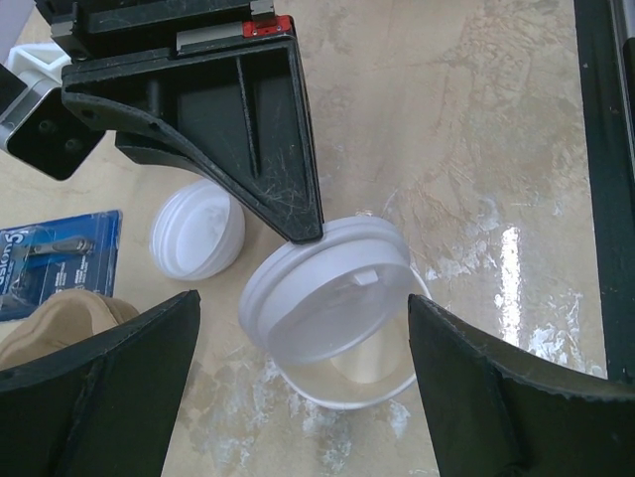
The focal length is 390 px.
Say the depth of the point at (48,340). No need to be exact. 28 centimetres
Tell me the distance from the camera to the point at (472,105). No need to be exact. 36 centimetres
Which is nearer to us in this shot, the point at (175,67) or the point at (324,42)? the point at (175,67)
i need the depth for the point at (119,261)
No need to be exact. 38 centimetres
